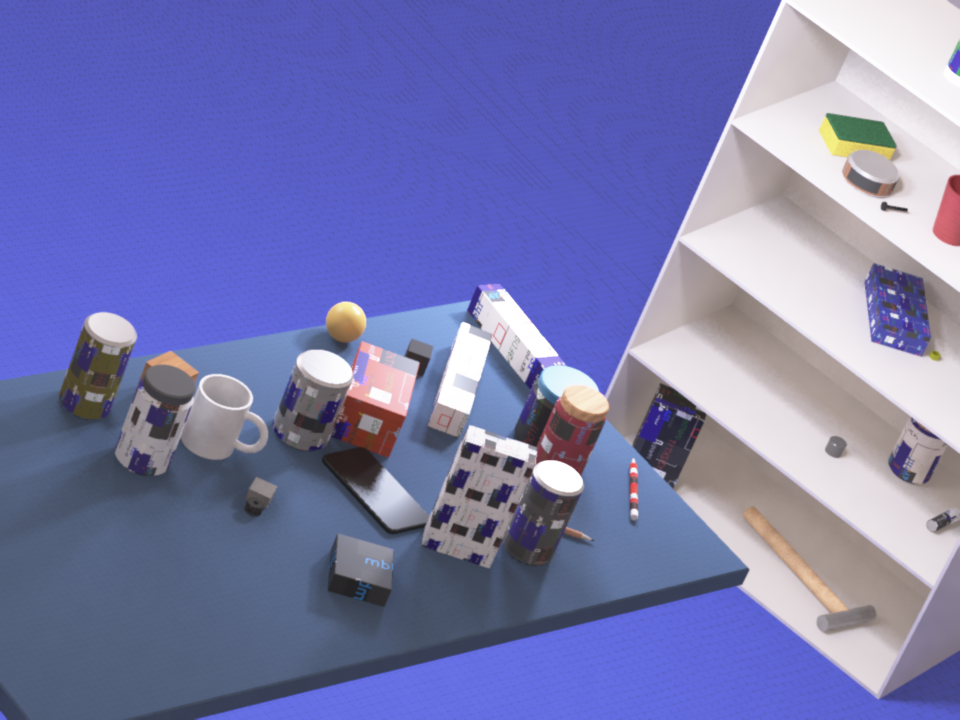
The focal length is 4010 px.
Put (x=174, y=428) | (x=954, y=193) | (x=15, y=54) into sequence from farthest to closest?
1. (x=15, y=54)
2. (x=954, y=193)
3. (x=174, y=428)

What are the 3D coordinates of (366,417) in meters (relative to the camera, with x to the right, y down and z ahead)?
(-0.142, 0.072, 5.014)

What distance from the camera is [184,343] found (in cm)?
649.5

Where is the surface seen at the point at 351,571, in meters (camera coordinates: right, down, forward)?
(-0.153, 0.252, 4.780)

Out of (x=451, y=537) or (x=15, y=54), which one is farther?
(x=15, y=54)

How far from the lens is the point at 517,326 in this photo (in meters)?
5.304

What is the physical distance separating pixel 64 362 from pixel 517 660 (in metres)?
0.876

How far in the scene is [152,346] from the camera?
6458mm

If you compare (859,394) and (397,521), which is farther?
(859,394)

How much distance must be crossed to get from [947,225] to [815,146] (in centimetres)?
26.2

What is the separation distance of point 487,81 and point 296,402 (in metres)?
2.635

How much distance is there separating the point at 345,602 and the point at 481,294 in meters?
0.703

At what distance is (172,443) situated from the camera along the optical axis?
15.809 feet

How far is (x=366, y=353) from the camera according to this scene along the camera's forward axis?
5088 millimetres

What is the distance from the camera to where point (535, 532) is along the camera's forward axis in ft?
16.165

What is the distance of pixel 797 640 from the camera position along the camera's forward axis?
6413 mm

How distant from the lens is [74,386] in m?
4.867
